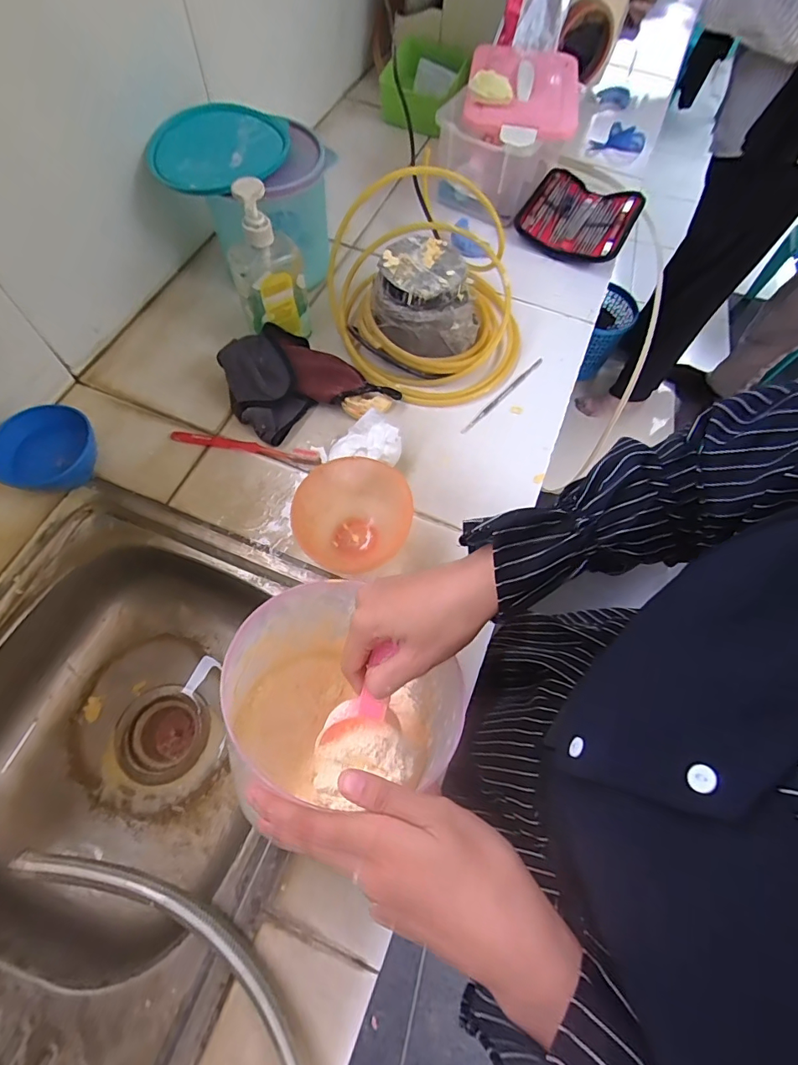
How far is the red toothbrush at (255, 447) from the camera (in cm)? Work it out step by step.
Edges: (170, 435), (321, 460)
Real span across the view ≈ 18.7 cm
Span in pixels = √((321 − 170)² + (460 − 435)²) = 153 px
Focal length ≈ 470 px
Depth = focal length × real span ÷ span in pixels = 470 × 18.7 ÷ 153 = 57.4 cm
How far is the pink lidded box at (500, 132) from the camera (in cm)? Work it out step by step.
Edges: (571, 56), (476, 187)
Real span across the view ≈ 26.4 cm
Span in pixels = √((571 − 476)² + (187 − 56)²) = 162 px
Depth = focal length × real span ÷ span in pixels = 470 × 26.4 ÷ 162 = 76.6 cm
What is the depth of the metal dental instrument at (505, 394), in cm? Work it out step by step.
Edges: (462, 433), (542, 358)
Real span across the view ≈ 14.7 cm
Span in pixels = √((542 − 462)² + (433 − 358)²) = 110 px
Depth = focal length × real span ÷ span in pixels = 470 × 14.7 ÷ 110 = 62.8 cm
